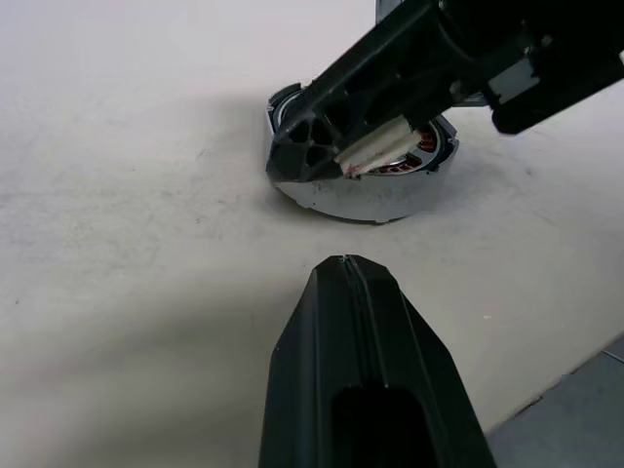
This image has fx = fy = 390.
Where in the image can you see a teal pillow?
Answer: Teal pillow not visible.
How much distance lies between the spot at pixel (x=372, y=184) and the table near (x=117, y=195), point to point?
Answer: 4.3 inches.
